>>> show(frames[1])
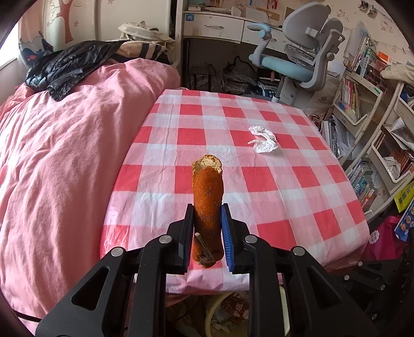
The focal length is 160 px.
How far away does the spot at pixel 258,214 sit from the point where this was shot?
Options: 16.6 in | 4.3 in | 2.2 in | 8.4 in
8.4 in

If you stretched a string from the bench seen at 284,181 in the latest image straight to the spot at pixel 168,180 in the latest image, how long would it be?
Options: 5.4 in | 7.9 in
7.9 in

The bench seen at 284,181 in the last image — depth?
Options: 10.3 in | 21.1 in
10.3 in

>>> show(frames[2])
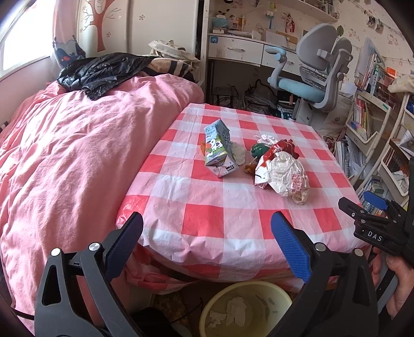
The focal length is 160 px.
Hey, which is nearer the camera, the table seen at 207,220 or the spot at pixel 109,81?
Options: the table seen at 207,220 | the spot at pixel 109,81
the table seen at 207,220

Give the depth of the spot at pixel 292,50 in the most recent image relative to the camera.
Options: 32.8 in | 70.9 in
32.8 in

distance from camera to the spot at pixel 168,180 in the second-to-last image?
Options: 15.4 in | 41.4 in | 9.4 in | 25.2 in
9.4 in

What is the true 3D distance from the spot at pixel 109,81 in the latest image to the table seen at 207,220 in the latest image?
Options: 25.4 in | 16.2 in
25.4 in

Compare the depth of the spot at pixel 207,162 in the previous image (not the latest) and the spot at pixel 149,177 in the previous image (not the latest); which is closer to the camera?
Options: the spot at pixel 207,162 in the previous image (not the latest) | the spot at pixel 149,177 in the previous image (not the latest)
the spot at pixel 207,162 in the previous image (not the latest)

